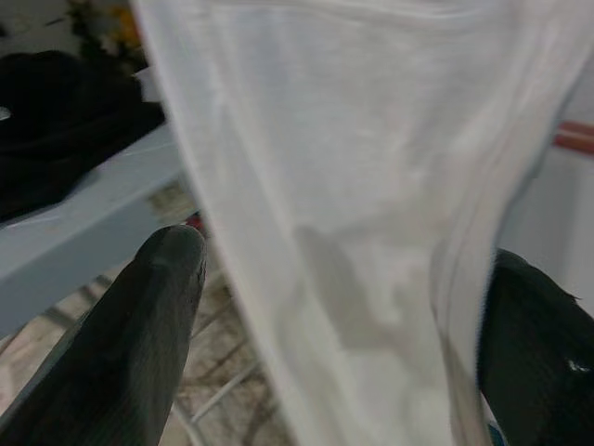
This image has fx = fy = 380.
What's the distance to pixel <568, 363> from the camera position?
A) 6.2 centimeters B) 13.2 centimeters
A) 6.2 centimeters
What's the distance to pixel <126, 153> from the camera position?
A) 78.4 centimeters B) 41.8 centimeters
B) 41.8 centimeters
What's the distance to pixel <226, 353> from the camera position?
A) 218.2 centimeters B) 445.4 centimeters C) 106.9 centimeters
C) 106.9 centimeters
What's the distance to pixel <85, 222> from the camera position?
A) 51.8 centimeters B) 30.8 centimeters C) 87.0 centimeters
B) 30.8 centimeters
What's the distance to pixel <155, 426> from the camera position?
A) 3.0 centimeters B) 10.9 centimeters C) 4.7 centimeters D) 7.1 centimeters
D) 7.1 centimeters
